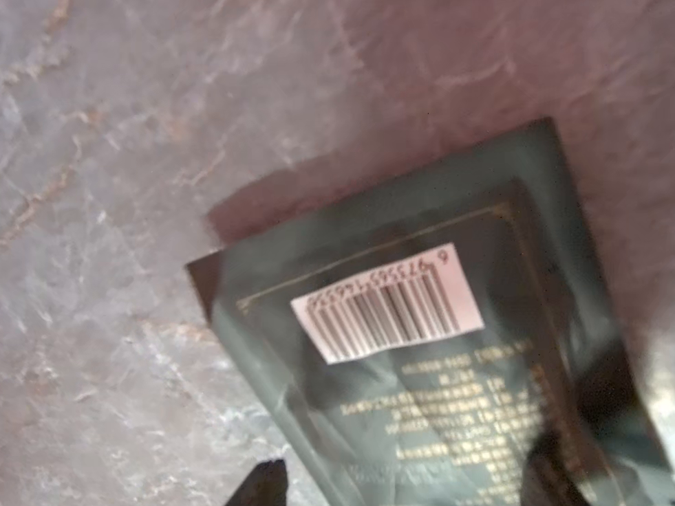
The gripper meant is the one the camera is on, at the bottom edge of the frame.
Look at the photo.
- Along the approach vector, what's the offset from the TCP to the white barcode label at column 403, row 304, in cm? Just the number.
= 1.3
